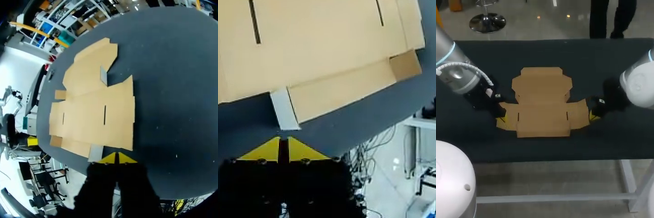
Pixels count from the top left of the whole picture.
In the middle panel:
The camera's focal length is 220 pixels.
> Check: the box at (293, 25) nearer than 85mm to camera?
no
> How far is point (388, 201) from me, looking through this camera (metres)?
1.830m or so.
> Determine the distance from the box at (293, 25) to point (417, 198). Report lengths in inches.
approx 102.1in
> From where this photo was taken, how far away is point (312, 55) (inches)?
8.7in from the camera.
